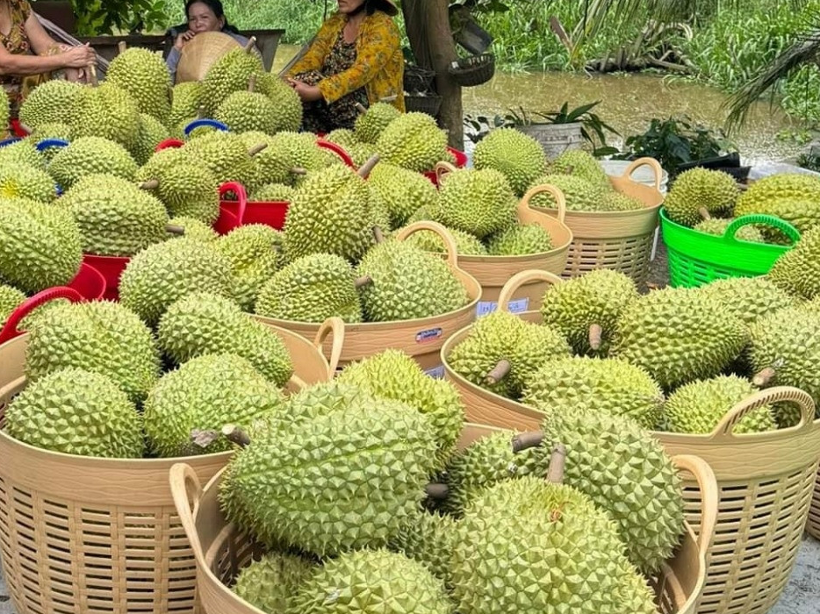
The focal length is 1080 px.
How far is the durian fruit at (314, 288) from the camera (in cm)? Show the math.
Endpoints: (254, 302), (360, 302)
Physical size ≈ 24.9 cm
Size in pixels = 360 - 254 = 106 px
Distance = focal length * physical size / size in pixels = 1080 * 24.9 / 106 = 253.7 cm
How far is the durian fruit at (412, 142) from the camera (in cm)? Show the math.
Endpoints: (375, 143), (448, 143)
Physical size ≈ 26.2 cm
Size in pixels = 448 - 375 = 73 px
Distance = focal length * physical size / size in pixels = 1080 * 26.2 / 73 = 387.6 cm
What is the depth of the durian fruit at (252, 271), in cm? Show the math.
Endpoints: (249, 224), (249, 310)
Physical size ≈ 22.4 cm
Size in pixels = 310 - 224 = 86 px
Distance = focal length * physical size / size in pixels = 1080 * 22.4 / 86 = 281.3 cm
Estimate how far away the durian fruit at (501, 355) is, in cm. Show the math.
Endpoints: (477, 385), (540, 323)
Physical size ≈ 18.6 cm
Size in pixels = sqrt((540 - 477)^2 + (385 - 323)^2) = 88 px
Distance = focal length * physical size / size in pixels = 1080 * 18.6 / 88 = 228.3 cm
